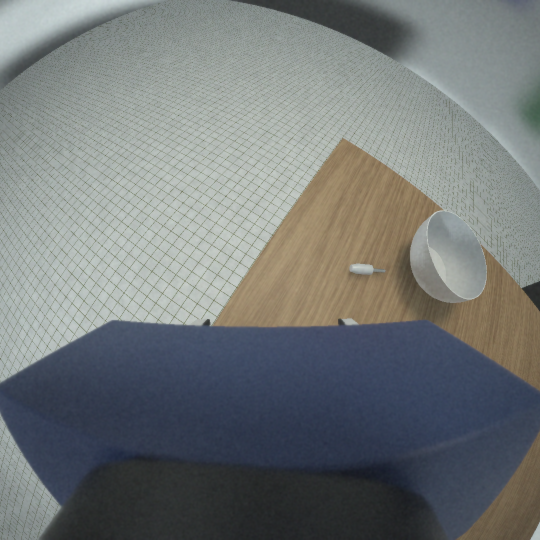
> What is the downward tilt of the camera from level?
69°
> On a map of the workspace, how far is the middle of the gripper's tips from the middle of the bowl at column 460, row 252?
21.4 cm
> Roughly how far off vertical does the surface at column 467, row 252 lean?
12°
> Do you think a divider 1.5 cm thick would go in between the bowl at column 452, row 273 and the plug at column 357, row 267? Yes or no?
yes
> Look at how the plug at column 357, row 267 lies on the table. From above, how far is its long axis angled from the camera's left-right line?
1°
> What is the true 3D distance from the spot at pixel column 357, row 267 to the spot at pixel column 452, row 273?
14.5 cm
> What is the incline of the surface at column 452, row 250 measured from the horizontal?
59°
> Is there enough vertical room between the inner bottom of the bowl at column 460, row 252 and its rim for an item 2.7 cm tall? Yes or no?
yes
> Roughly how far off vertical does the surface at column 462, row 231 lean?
5°
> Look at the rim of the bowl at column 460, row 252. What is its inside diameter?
10.1 cm
